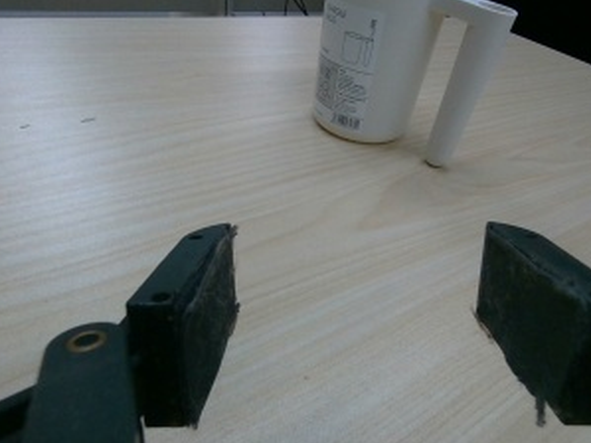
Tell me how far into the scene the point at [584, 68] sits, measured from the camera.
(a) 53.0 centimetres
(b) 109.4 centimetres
(a)
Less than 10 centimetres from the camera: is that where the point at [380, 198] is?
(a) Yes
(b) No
(b)
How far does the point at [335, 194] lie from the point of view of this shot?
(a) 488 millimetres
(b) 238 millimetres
(b)
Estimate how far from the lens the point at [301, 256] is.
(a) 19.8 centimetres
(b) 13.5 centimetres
(a)
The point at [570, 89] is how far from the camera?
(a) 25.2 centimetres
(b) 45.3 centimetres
(b)
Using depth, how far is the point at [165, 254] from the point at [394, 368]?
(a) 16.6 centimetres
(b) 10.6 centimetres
(b)
